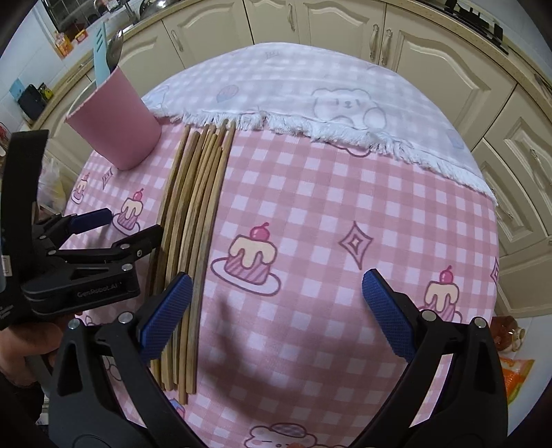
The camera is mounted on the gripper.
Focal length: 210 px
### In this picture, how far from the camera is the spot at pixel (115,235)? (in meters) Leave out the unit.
0.179

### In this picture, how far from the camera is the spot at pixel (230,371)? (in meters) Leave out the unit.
0.121

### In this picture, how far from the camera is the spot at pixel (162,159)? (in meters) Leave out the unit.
0.207

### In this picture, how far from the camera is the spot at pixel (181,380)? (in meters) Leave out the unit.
0.116

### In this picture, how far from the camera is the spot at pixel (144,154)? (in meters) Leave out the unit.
0.210

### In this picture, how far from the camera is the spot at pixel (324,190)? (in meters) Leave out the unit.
0.165

